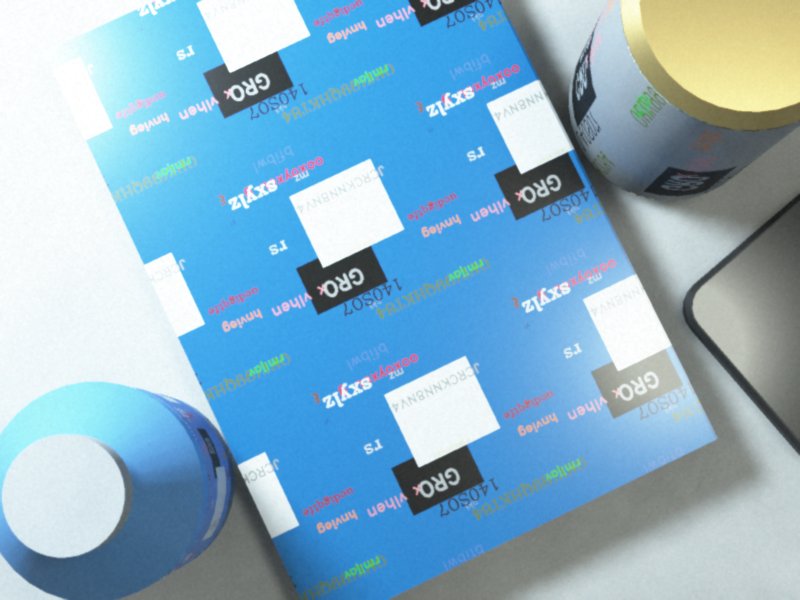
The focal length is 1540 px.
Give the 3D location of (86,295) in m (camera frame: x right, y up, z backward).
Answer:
(-0.104, 0.001, -0.511)

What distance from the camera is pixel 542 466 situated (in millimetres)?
487

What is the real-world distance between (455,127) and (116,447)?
166mm

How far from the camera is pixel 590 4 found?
522 mm

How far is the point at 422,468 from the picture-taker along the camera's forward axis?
48.7cm

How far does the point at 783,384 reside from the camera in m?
0.50

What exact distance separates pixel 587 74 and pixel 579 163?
39 mm

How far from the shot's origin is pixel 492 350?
0.49 m

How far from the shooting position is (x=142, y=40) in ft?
1.64

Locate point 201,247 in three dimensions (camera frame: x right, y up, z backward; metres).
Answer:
(-0.064, 0.017, -0.493)

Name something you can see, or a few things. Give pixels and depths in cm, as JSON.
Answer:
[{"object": "bottle", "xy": [109, 489], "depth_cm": 37.7}]

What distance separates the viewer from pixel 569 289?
19.41 inches

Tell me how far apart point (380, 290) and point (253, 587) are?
0.347 feet

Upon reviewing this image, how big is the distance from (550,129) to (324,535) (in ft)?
0.49

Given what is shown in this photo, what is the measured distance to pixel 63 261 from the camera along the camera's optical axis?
51.2cm
